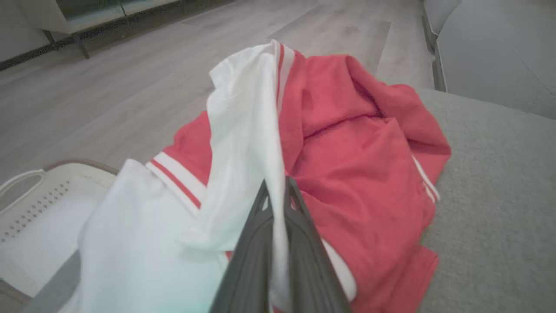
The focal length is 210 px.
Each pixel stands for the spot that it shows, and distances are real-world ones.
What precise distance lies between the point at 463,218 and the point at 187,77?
1150mm

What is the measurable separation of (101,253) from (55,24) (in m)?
1.574

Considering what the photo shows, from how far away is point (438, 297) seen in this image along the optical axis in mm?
106

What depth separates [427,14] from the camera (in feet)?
5.037

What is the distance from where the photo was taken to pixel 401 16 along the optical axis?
1894 mm

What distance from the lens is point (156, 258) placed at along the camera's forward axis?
123 mm

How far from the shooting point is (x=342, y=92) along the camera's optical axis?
0.463ft

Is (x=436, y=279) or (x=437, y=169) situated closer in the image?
(x=436, y=279)

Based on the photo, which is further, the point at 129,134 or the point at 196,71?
the point at 196,71

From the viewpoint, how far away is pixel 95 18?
110.5 cm

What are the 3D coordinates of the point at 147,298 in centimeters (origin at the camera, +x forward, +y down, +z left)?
(10.9, 7.0, 6.9)

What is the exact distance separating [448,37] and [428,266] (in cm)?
127.3

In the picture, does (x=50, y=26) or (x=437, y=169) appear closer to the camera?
(x=437, y=169)

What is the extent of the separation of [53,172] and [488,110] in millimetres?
777

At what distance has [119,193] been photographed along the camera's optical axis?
14.7cm

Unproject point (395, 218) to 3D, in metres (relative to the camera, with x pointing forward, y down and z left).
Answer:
(0.100, 0.025, -0.056)

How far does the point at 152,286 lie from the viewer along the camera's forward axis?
11.3cm
